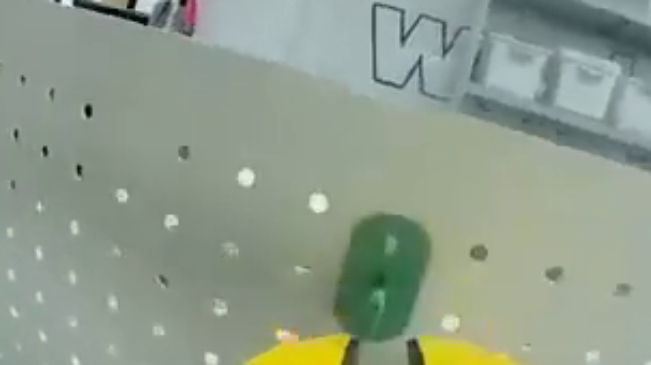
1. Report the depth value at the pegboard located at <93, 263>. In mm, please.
158
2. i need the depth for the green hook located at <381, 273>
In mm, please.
137
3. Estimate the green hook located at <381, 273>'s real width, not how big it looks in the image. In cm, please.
2.5
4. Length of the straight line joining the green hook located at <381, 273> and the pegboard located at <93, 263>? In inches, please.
4.9
